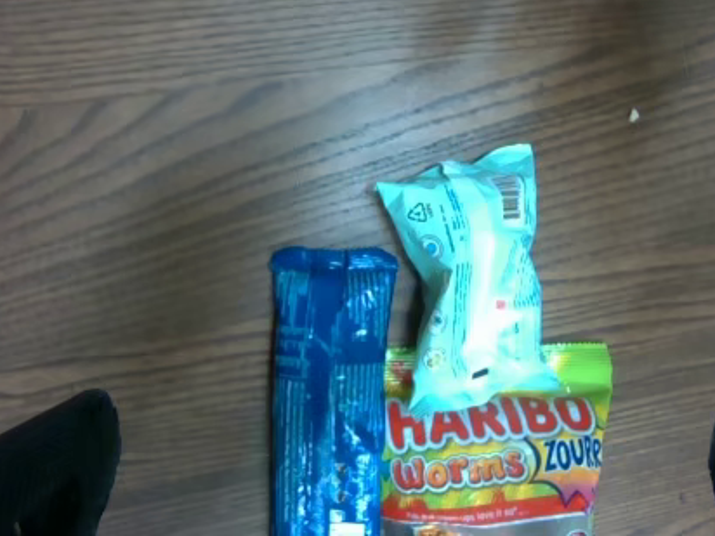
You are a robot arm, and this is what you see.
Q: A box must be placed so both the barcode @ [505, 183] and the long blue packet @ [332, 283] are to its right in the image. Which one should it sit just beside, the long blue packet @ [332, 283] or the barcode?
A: the long blue packet
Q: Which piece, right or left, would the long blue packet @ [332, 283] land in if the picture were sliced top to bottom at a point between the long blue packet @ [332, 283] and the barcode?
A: left
